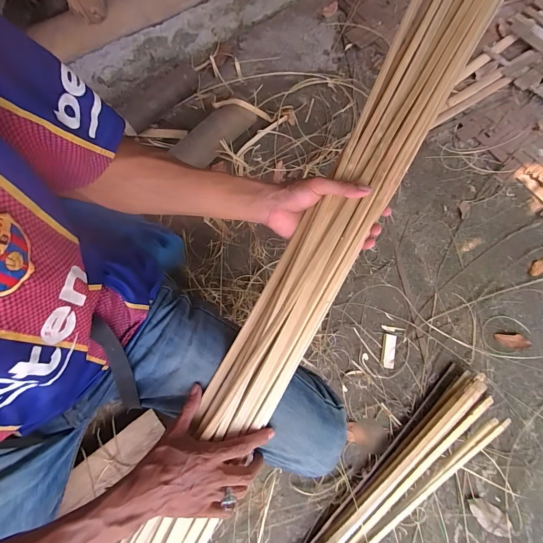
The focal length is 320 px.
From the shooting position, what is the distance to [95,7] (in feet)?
2.195

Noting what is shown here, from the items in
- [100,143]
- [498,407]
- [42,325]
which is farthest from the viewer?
[498,407]

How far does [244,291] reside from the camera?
0.734m

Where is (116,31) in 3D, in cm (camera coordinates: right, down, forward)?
(-36.1, -55.9, 74.1)

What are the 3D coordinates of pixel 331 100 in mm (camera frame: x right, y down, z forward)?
(161, -460, 857)

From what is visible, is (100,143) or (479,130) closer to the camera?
(100,143)

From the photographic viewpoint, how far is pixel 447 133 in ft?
2.733

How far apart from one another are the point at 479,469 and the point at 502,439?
0.080 metres

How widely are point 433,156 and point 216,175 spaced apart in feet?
2.212

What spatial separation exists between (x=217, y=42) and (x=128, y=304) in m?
0.815

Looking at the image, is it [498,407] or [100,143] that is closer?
[100,143]

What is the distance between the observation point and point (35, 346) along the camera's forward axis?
250 millimetres

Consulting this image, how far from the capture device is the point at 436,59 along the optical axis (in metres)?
0.419

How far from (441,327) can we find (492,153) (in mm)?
473

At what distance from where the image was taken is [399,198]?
802 millimetres

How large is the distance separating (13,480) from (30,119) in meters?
0.455

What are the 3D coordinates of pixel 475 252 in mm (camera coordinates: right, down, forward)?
(492, -45, 768)

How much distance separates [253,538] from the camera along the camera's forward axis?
68.4cm

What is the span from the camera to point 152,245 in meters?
0.591

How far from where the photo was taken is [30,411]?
0.325 m

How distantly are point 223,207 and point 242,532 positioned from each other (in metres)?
0.635

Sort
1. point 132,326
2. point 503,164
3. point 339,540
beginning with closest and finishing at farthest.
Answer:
point 132,326, point 339,540, point 503,164

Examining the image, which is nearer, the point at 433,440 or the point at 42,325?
the point at 42,325
